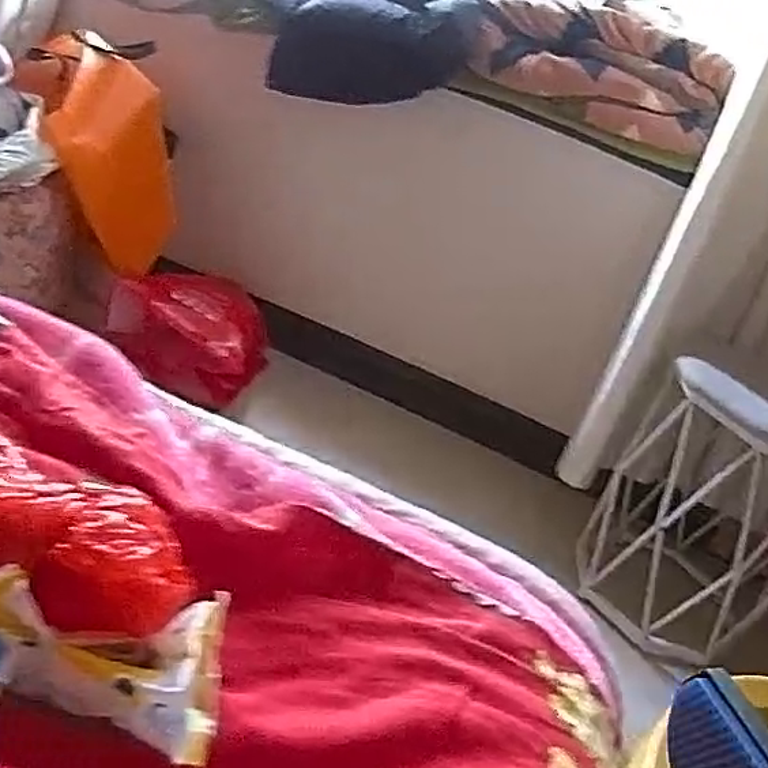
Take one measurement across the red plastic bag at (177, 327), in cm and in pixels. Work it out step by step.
Real size ≈ 33.4 cm
Opposite edges: (111, 301), (265, 362)
Size in pixels = √((265 − 111)² + (362 − 301)²) = 166 px
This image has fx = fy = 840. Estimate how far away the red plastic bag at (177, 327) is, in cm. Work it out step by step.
Distance = focal length × real size ÷ size in pixels = 840 × 33.4 ÷ 166 = 169.0 cm
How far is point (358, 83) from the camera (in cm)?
147.7
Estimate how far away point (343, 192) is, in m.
1.63
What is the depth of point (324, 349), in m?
1.79
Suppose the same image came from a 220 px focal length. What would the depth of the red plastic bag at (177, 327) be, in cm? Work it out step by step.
Distance = focal length × real size ÷ size in pixels = 220 × 33.4 ÷ 166 = 44.3 cm
